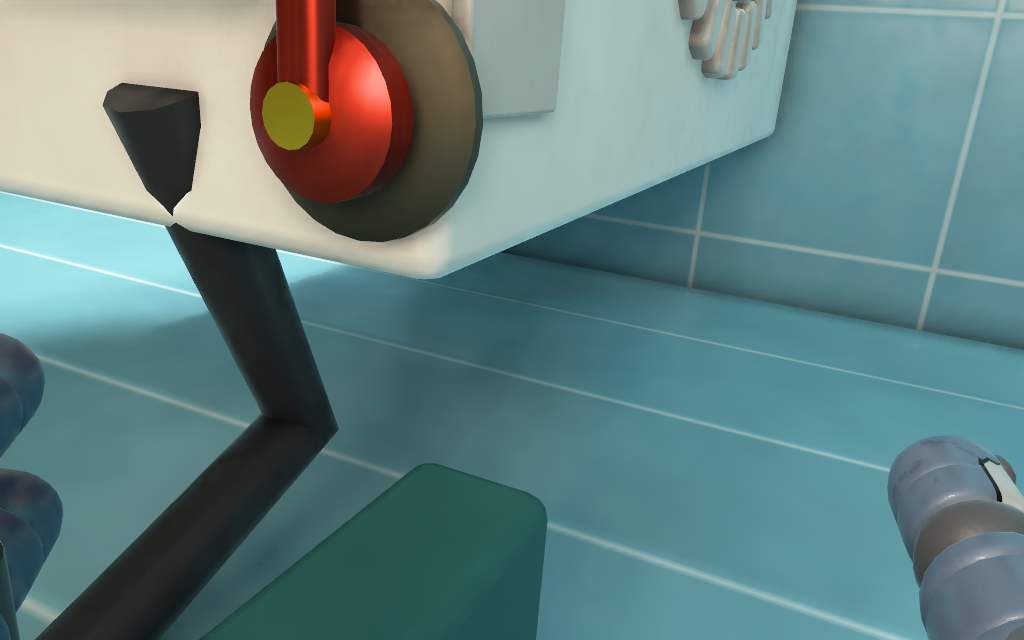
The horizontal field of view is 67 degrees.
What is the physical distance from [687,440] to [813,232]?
0.49 meters

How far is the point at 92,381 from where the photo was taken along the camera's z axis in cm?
69.4

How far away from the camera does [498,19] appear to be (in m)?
0.27

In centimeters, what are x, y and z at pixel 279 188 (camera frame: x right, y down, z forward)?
(-8.8, -5.0, 29.7)

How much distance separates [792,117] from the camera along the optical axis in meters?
1.00

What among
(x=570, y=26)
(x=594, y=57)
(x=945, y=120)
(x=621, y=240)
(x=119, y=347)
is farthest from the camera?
(x=621, y=240)

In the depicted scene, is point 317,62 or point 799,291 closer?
point 317,62

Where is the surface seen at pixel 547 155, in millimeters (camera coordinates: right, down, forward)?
(16, -73, 345)

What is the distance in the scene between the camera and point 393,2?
245 mm

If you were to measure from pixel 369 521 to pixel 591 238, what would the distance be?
36.97 inches

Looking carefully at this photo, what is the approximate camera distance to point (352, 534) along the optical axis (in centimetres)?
25.6

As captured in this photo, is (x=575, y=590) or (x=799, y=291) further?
(x=799, y=291)

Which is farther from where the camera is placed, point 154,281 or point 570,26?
point 154,281

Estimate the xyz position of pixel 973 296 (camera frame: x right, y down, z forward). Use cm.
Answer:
(57.4, -2.9, 97.0)

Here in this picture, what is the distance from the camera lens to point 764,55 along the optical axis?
81.9cm

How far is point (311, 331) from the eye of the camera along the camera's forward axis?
849mm

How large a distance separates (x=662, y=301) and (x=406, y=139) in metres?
0.83

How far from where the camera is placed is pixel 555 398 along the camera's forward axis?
728 millimetres

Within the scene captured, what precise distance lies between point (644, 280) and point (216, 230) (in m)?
0.88

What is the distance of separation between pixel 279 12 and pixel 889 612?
1.526 feet

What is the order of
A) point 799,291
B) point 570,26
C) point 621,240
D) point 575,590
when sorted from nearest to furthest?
point 570,26 → point 575,590 → point 799,291 → point 621,240

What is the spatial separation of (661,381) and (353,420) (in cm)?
31.2

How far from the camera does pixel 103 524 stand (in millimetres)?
498
